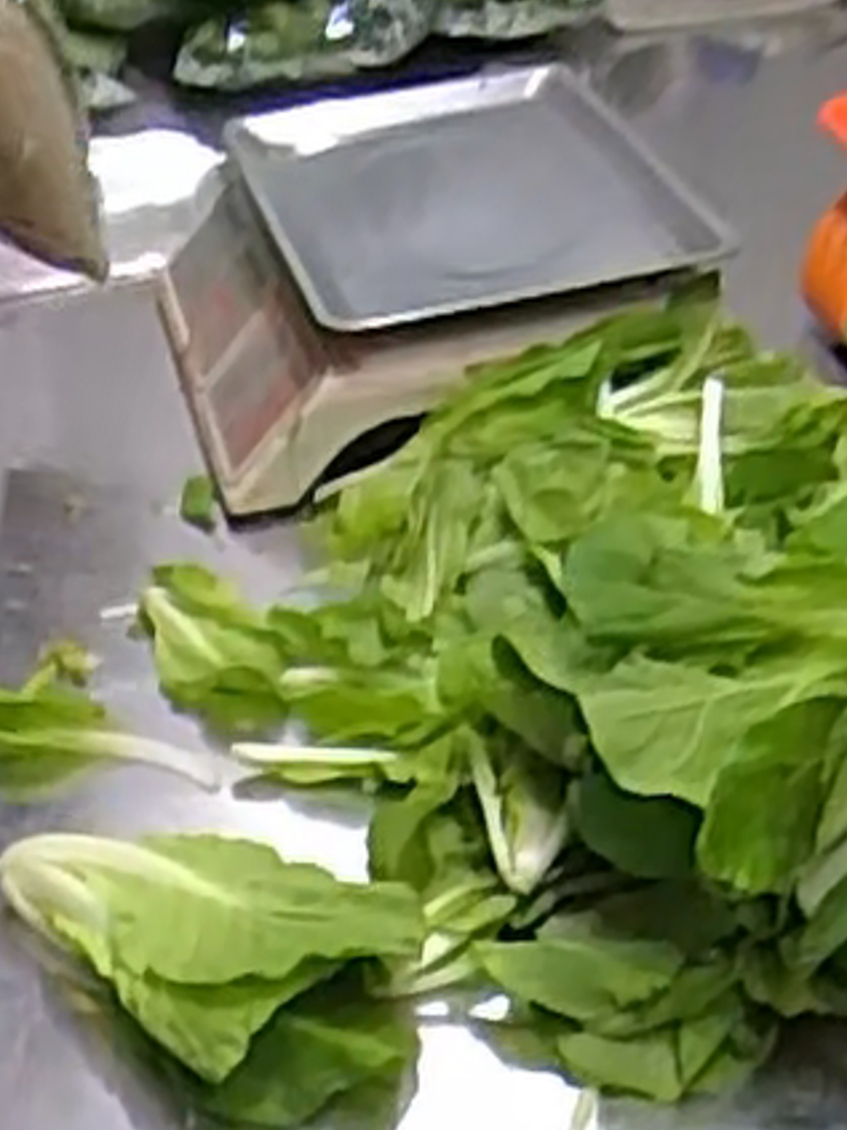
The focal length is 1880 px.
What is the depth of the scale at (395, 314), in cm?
119.0
